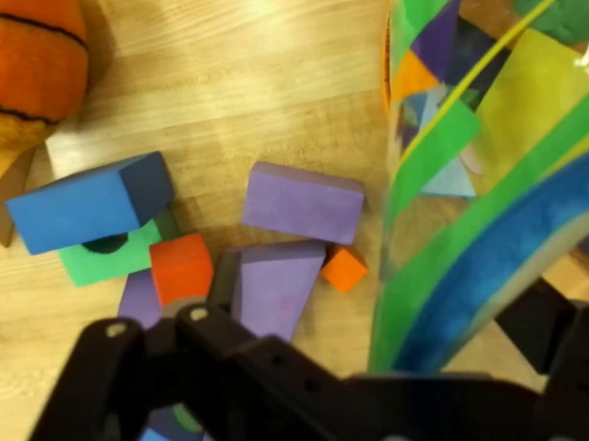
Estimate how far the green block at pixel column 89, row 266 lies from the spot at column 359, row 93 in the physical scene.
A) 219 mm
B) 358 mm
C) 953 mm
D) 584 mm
A
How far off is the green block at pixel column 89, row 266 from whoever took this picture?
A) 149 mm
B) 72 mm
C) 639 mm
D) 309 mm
D
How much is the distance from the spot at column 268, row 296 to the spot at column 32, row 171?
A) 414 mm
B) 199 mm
B
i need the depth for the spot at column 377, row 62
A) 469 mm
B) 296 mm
B
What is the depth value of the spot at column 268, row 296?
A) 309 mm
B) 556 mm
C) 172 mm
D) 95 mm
A
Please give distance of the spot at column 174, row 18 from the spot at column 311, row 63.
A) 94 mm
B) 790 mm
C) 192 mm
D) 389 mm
A
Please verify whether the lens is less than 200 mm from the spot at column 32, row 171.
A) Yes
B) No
B
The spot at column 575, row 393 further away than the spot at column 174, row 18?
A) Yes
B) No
B
